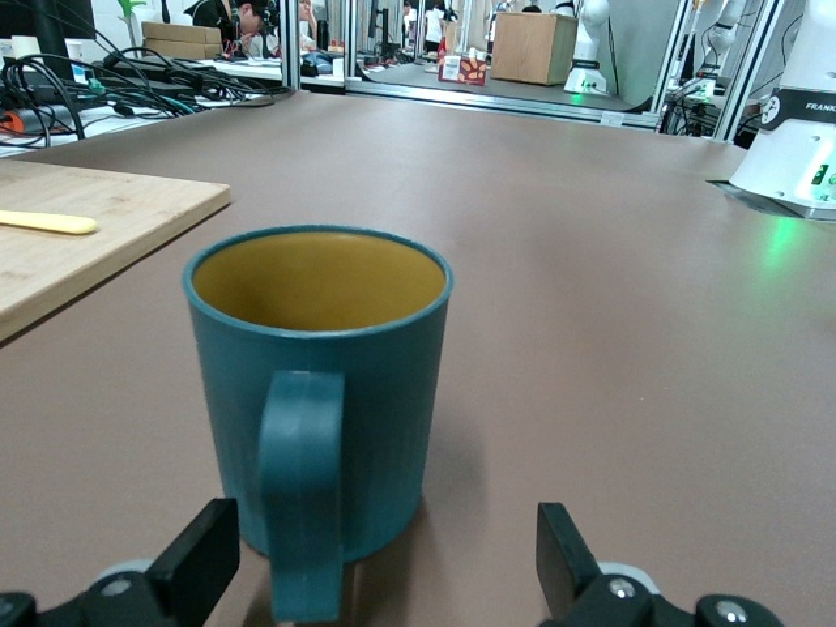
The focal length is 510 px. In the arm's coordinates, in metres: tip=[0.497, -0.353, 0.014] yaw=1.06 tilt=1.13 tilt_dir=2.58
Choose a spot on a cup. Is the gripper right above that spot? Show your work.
Cup: pixel (321, 380)
Spot straight below the gripper: (390, 510)
Offset right in the image: about -0.019 m
Offset up in the image: about -0.009 m (as if seen from straight overhead; perspective puts the point's pixel above the landing spot)
Image right, in the arm's axes = (cos(yaw), sin(yaw)) = (cos(1.06), sin(1.06)) = (0.489, 0.872)
Image up, in the arm's axes = (-sin(yaw), cos(yaw)) = (-0.872, 0.489)
Move = offset right * image right + offset up * image up = -0.019 * (0.489, 0.872) + (-0.009) * (-0.872, 0.489) = (-0.001, -0.021) m
Goal = tip + move = (0.497, -0.353) + (-0.001, -0.021) = (0.496, -0.374) m
Length of the move = sqrt((-0.001)^2 + (-0.021)^2) = 0.021 m
Lined up (within 0.02 m)? 0.021 >= 0.02, so no
